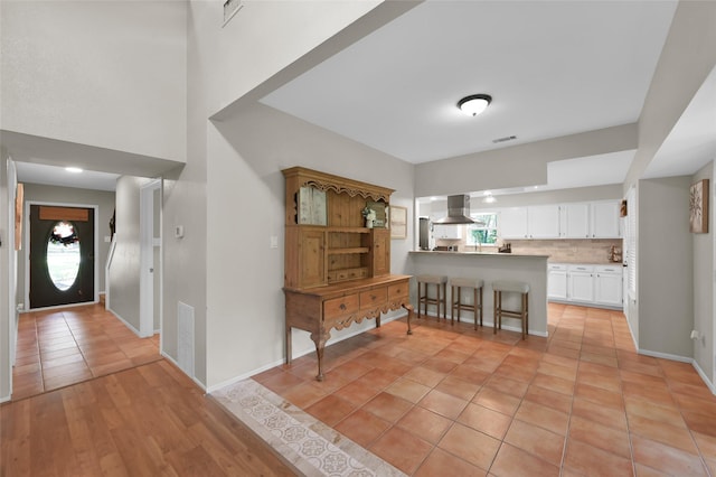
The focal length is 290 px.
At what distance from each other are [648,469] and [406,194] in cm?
416

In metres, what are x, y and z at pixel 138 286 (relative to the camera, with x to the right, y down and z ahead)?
(-3.15, 0.68, 4.18)

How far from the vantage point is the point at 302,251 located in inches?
122

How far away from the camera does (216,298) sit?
8.65 ft

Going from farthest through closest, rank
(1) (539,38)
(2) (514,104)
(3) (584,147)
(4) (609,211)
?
(4) (609,211) → (3) (584,147) → (2) (514,104) → (1) (539,38)

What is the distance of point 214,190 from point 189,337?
1.46 meters

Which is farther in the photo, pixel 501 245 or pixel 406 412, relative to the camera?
pixel 501 245

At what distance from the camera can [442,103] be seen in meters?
3.01

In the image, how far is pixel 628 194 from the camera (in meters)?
4.32

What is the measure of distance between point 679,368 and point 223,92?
16.8 ft

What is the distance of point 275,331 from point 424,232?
553 centimetres

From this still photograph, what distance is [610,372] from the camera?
2.95m

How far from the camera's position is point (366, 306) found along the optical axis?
11.1 ft

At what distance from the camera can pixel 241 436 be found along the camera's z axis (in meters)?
2.06

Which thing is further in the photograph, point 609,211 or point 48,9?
point 609,211

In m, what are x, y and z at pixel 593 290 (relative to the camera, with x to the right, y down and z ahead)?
(4.55, 1.01, 5.64)

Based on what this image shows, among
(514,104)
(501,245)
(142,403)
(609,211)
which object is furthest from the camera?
(501,245)

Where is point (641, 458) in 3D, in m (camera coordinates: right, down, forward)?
(1.75, 1.36, 1.80)

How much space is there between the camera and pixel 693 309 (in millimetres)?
3121

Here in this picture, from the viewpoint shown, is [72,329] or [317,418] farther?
[72,329]

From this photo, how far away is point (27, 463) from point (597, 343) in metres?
5.48

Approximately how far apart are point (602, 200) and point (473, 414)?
221 inches

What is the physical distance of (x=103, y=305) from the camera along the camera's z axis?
5.96m
